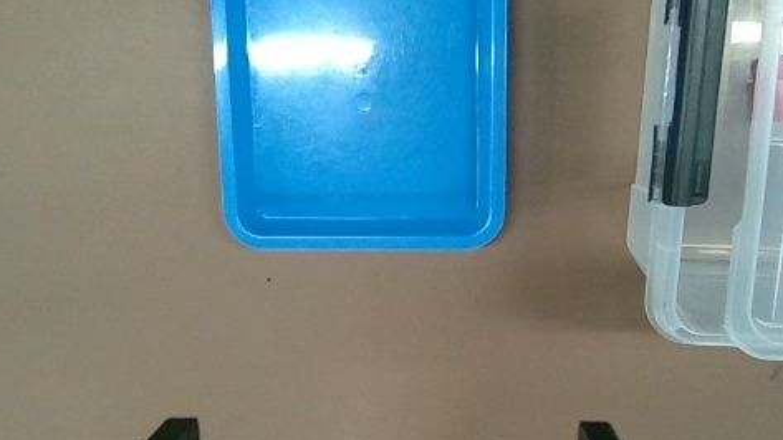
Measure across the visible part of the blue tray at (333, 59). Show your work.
True size ≈ 26.1 cm
Edge pixels: (216, 59), (505, 59)
Size in the image = 505 - 216 = 289 px
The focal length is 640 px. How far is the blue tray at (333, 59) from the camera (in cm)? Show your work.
Depth = focal length · true size / size in the image = 640 · 26.1 / 289 = 57.8 cm
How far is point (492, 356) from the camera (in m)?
0.649
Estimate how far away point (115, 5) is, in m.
0.597
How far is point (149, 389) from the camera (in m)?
0.664
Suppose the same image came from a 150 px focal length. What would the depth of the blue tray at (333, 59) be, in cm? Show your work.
Depth = focal length · true size / size in the image = 150 · 26.1 / 289 = 13.5 cm
